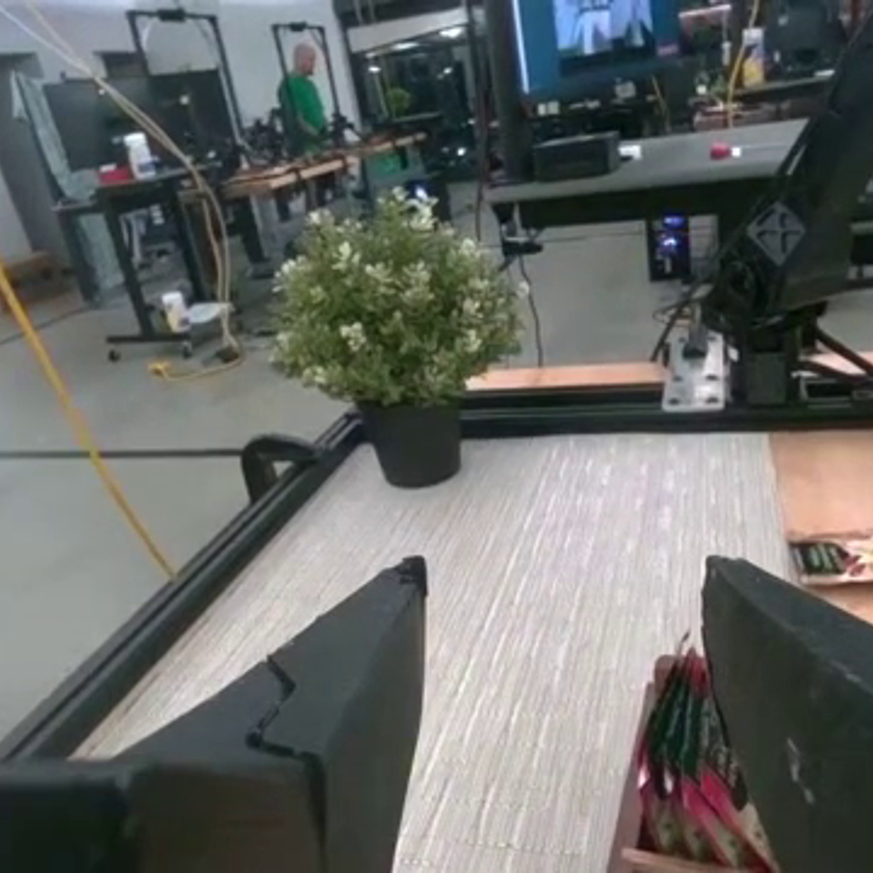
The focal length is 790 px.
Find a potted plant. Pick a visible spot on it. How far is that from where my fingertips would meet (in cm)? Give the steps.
Where the fingertips would meet: pixel (556, 581), depth ≈ 11.0 cm
Potted plant: pixel (398, 318), depth ≈ 53.2 cm
Ahead = object depth − fingertip depth = 53.2 − 11.0 = 42.2 cm
Right of the fingertips ≈ -6.8 cm
Down from the fingertips ≈ -10.3 cm
Straight-line distance = √(ahead² + right² + down²) = √(42.2² + (-6.8)² + (-10.3)²) = 44.0 cm
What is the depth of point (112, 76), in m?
4.307
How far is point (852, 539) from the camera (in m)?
0.470
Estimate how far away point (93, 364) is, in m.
4.533
